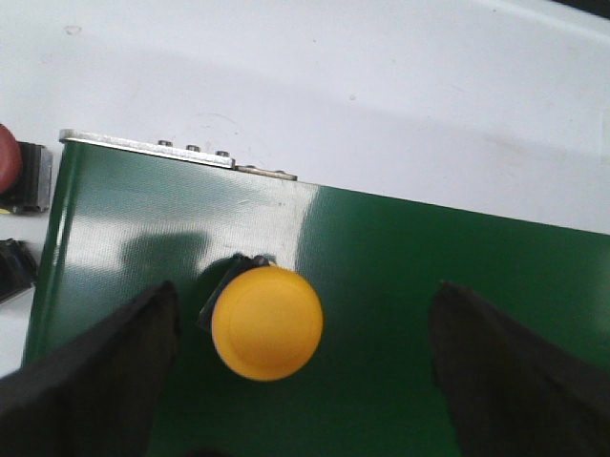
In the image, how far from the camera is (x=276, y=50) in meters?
0.308

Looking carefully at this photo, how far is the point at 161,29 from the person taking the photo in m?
0.289

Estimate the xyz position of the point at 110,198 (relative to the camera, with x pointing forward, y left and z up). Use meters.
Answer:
(0.214, 0.089, 0.014)

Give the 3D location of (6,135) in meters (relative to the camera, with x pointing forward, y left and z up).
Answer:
(0.200, 0.127, 0.040)

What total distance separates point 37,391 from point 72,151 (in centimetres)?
16.9

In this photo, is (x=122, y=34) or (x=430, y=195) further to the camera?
(x=430, y=195)

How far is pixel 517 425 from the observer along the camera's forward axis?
0.082 meters

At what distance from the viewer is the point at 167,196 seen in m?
0.221

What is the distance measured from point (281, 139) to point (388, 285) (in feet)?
0.396

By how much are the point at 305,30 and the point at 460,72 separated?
120 millimetres

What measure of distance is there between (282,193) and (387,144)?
11.9 cm

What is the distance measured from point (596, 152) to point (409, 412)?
0.869ft

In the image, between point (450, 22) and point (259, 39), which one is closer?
point (259, 39)

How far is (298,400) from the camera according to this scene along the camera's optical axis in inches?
9.18

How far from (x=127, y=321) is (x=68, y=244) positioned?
13.4cm

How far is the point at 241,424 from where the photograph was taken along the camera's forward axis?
22.6 cm

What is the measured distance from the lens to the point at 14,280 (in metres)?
0.232

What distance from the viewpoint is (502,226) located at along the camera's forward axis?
0.266 metres

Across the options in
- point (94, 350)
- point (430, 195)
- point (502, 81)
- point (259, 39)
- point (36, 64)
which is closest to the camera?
point (94, 350)

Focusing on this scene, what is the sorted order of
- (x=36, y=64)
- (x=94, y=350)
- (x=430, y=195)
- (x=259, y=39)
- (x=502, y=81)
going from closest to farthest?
(x=94, y=350) < (x=36, y=64) < (x=259, y=39) < (x=430, y=195) < (x=502, y=81)

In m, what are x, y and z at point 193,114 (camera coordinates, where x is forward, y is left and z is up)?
(0.291, 0.070, 0.072)

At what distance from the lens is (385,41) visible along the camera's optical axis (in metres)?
0.330

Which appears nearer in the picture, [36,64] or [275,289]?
[275,289]
